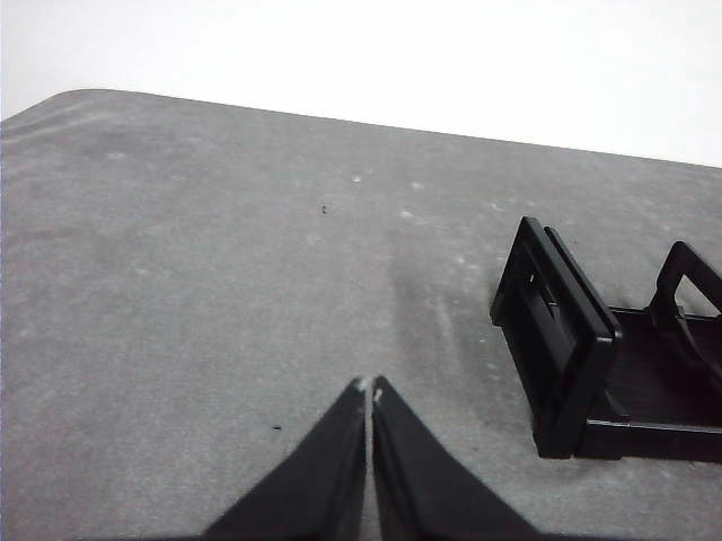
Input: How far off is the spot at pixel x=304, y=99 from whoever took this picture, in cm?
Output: That's 69.4 centimetres.
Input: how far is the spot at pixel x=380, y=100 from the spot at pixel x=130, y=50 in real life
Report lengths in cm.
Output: Somewhere around 32.9 centimetres.
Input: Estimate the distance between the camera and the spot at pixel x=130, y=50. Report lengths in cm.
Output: Looks like 66.4 centimetres.
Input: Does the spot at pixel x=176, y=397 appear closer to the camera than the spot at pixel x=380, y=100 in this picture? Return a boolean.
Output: True
